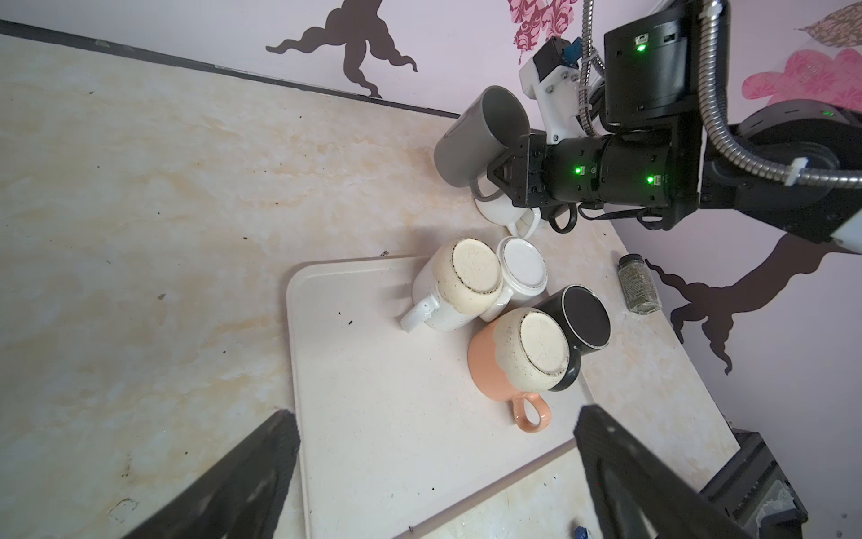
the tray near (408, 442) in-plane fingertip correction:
left 26 mm, down 217 mm
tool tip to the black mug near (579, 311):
333 mm
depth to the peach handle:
342 mm
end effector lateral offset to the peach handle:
right 118 mm
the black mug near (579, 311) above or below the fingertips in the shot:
above
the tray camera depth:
316 mm
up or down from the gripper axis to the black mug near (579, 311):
down
